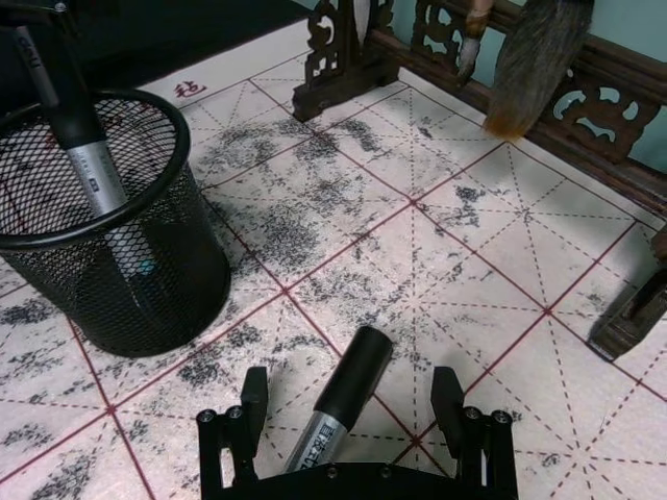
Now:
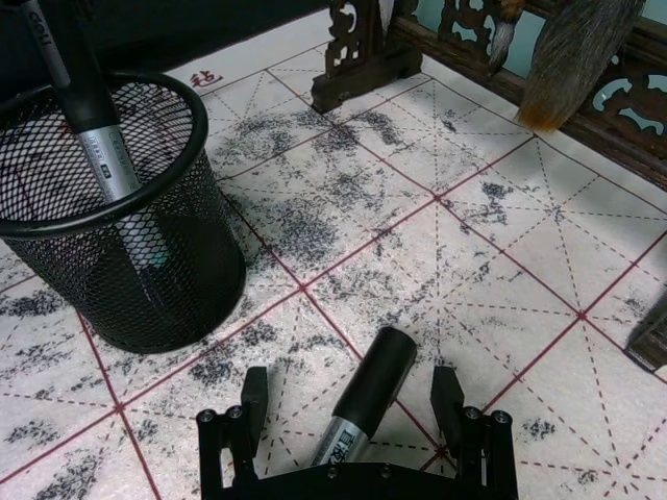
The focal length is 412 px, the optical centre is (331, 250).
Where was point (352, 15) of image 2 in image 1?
[330, 28]
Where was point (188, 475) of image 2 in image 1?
[178, 471]
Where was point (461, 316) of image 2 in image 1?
[435, 314]
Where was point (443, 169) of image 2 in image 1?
[419, 174]
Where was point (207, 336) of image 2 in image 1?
[195, 339]
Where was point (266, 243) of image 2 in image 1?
[250, 249]
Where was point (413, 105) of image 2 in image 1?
[390, 113]
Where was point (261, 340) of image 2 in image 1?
[246, 341]
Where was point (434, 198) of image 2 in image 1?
[410, 202]
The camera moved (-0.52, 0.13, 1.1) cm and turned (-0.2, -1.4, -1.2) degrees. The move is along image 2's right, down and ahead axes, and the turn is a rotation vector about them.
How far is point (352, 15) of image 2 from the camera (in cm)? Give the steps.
Match in image 1: (330, 28)
Lens distortion: small
Corrected for the turn = (330, 28) rotated by (0.2, 1.4, 1.2) degrees = (345, 26)
Parallax in y = 26 - 15 = 11 px
Pixels from centre = 26 - 250 = -224 px
Depth = (focal length * move down - pixels from centre * move ahead) / parallax = (412 * 0.13 - (-224) * 1.1) / 11 = (53.56 - (-246.4)) / 11 = 299.96 / 11 = 27.3 cm
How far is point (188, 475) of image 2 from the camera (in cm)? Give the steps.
Match in image 1: (178, 471)
Lens distortion: small
Corrected for the turn = (178, 471) rotated by (0.2, 1.4, 1.2) degrees = (185, 464)
Parallax in y = 464 - 475 = -11 px
Pixels from centre = 464 - 250 = 214 px
Depth = (focal length * move down - pixels from centre * move ahead) / parallax = (412 * 0.13 - 214 * 1.1) / (-11) = (53.56 - 235.4) / (-11) = -181.84 / (-11) = 16.5 cm
